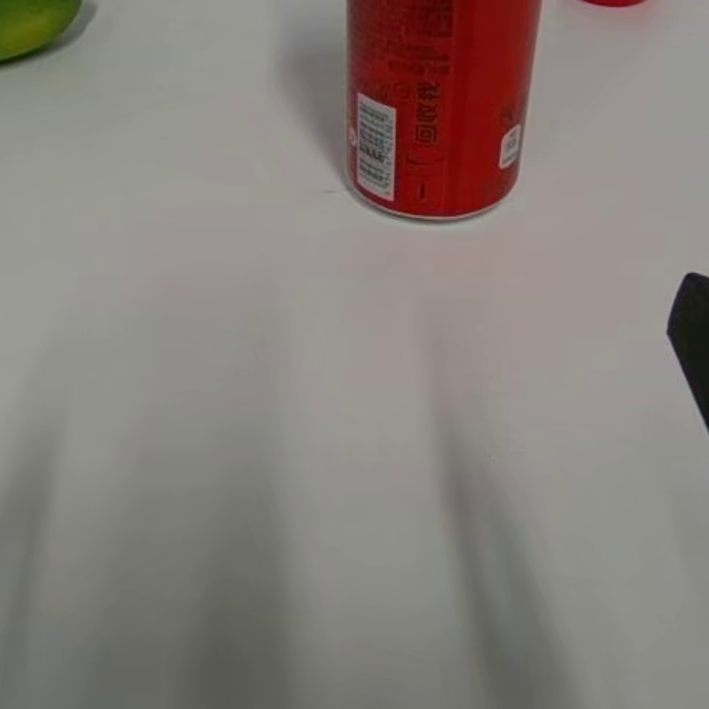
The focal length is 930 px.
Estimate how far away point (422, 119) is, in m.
0.279
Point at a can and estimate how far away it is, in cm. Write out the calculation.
Location: (444, 19)
Opposite edges: (347, 18), (539, 18)
Size in pixels = 539 − 347 = 192 px
True size ≈ 5.5 cm
Depth = focal length × true size / size in pixels = 930 × 5.5 / 192 = 26.6 cm
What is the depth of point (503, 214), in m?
0.307
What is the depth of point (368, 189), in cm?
30.9
